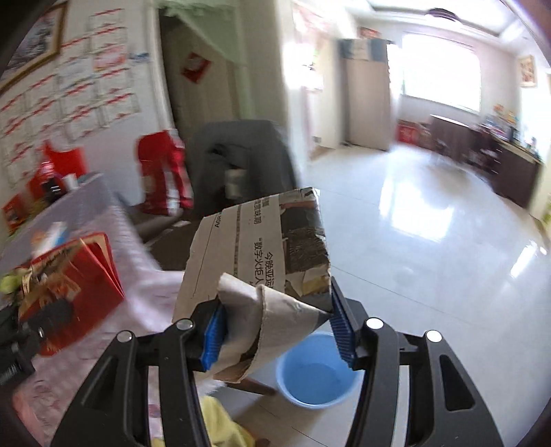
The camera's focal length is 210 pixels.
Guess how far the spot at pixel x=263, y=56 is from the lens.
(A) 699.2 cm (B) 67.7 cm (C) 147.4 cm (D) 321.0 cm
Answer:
C
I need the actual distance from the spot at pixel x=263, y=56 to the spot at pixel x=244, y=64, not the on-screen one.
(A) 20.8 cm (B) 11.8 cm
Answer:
A
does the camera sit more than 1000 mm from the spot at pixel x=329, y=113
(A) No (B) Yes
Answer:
B
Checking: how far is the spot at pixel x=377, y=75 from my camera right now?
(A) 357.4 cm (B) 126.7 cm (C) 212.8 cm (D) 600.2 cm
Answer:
C
